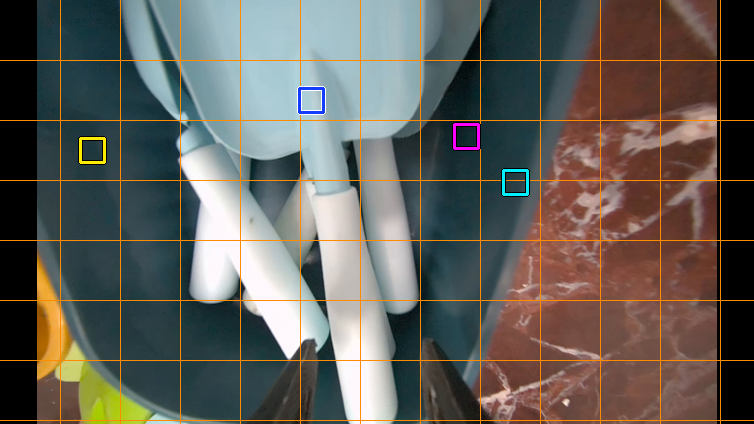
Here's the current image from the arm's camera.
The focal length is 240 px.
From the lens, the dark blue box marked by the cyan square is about 8cm away.
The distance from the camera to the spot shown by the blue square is 8cm.
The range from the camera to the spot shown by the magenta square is 11cm.
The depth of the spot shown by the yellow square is 9cm.
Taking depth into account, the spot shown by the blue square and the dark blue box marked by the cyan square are 7cm apart.
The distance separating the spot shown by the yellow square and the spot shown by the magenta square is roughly 15cm.
